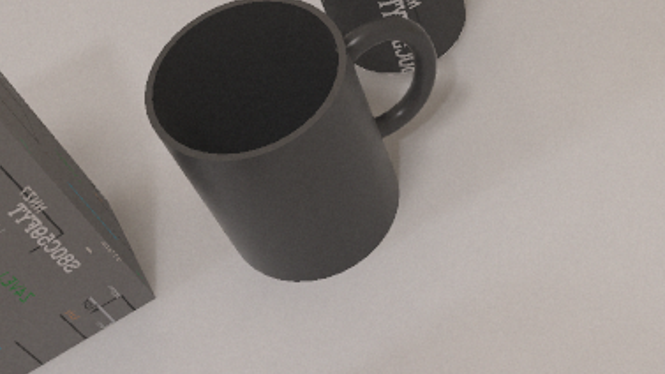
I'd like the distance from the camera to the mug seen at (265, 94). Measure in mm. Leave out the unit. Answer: 493
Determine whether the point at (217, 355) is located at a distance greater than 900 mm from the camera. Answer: no
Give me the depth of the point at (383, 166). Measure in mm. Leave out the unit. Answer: 466
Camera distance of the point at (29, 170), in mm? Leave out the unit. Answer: 410
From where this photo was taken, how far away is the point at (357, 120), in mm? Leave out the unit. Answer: 430
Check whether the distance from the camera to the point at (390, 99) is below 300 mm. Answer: no
